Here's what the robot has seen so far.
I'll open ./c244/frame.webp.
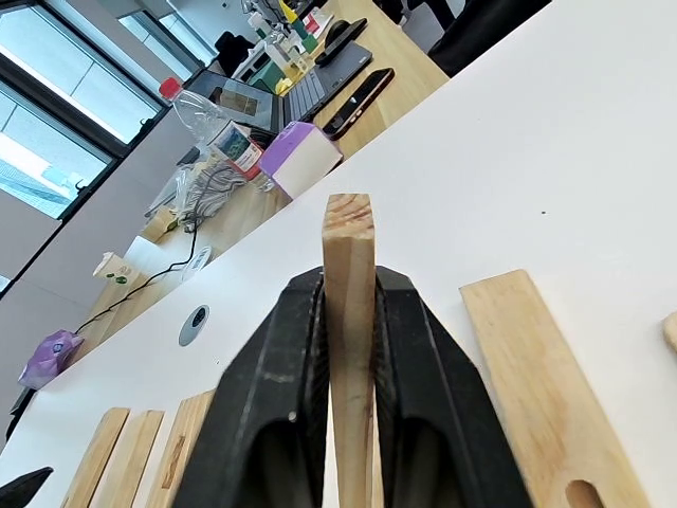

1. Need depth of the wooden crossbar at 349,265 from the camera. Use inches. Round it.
Approximately 3 inches
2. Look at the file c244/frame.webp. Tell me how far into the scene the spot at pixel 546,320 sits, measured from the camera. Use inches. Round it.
Approximately 6 inches
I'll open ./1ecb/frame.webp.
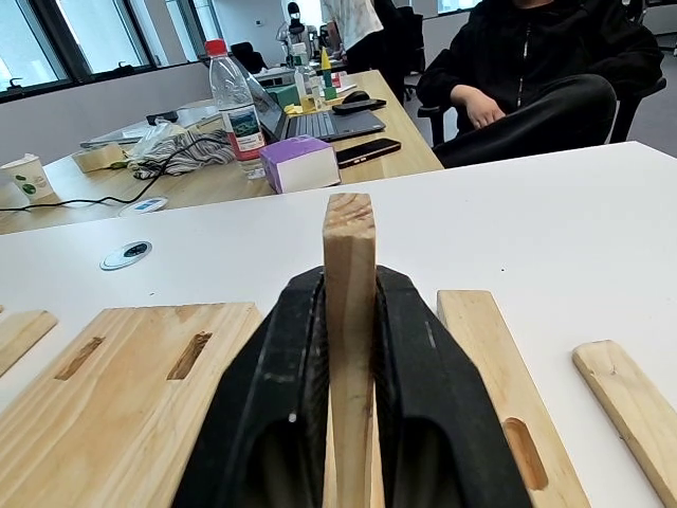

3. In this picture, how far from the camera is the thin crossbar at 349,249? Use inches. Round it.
Approximately 3 inches
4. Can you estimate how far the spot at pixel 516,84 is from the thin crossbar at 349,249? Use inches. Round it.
Approximately 44 inches
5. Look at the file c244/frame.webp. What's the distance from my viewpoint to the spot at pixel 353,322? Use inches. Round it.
Approximately 3 inches
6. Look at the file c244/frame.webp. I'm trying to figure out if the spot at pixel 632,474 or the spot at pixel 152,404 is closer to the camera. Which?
The spot at pixel 632,474
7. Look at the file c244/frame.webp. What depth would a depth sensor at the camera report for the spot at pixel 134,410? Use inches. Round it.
Approximately 16 inches
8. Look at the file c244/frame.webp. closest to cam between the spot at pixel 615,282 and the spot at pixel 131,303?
The spot at pixel 615,282
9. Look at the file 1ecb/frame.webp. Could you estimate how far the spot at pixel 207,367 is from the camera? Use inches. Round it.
Approximately 8 inches
